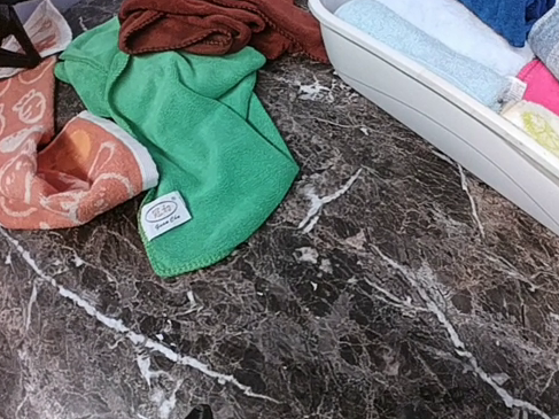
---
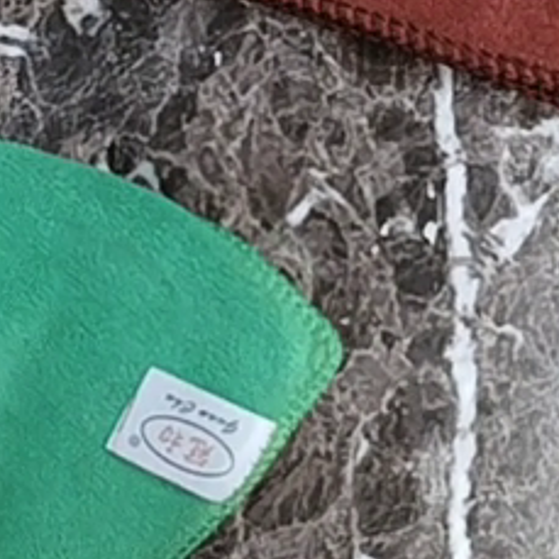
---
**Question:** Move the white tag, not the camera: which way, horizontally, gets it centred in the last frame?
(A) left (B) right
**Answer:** B

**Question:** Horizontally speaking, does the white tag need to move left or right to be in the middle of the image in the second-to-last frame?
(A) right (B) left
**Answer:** A

